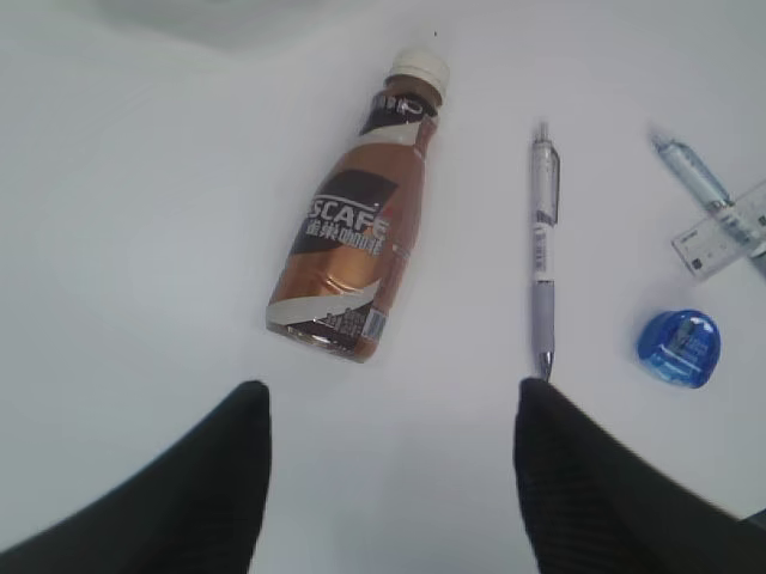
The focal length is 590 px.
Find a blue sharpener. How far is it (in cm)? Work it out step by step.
Position in the image: (679, 347)
Edge pixels: (663, 379), (697, 310)
Apparent size = √((697 − 663)² + (379 − 310)²) = 77 px
Actual size ≈ 4.2 cm
Distance from the camera = focal length × actual size ÷ apparent size = 590 × 4.2 ÷ 77 = 32.2 cm
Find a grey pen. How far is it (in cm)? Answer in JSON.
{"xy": [541, 256], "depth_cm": 32.9}
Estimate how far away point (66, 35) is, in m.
0.334
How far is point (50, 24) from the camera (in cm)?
33.4
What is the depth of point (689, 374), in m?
0.320
